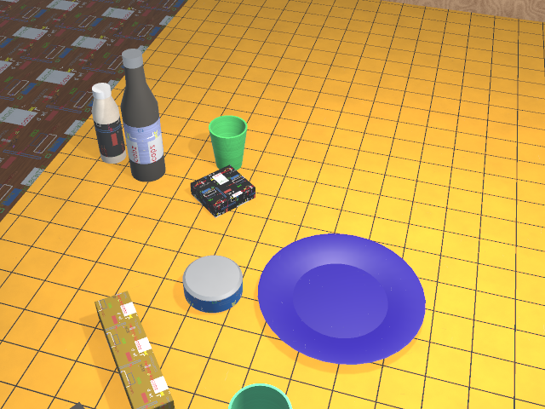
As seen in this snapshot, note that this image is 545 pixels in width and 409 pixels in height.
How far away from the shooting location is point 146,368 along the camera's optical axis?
80.0 cm

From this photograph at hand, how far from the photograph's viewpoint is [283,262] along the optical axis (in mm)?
966

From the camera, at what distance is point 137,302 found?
0.921m

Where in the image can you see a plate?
(341,299)

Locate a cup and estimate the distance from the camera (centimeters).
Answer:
(228, 146), 108.9 centimeters

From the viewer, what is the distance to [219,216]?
1.054 m

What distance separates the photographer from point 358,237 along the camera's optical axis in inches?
39.43

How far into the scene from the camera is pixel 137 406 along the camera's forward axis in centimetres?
76.2

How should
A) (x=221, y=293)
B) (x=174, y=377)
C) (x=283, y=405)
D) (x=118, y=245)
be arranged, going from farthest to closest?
(x=118, y=245) > (x=221, y=293) > (x=174, y=377) > (x=283, y=405)

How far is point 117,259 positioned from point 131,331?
171mm

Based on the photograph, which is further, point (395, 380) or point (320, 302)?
point (320, 302)

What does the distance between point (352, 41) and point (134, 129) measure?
0.653 meters

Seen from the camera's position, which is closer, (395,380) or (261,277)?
(395,380)

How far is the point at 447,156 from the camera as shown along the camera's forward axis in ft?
3.875

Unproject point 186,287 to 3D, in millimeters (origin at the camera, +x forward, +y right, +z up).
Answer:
(901, -119, -116)

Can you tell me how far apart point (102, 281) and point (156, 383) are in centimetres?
22.2

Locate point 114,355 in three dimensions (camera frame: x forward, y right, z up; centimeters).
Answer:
(81.2, -19.9, -19.0)

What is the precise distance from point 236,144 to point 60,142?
68.32 inches

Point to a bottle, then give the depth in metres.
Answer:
(107,124), 1.091 metres

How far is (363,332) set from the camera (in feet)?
2.910
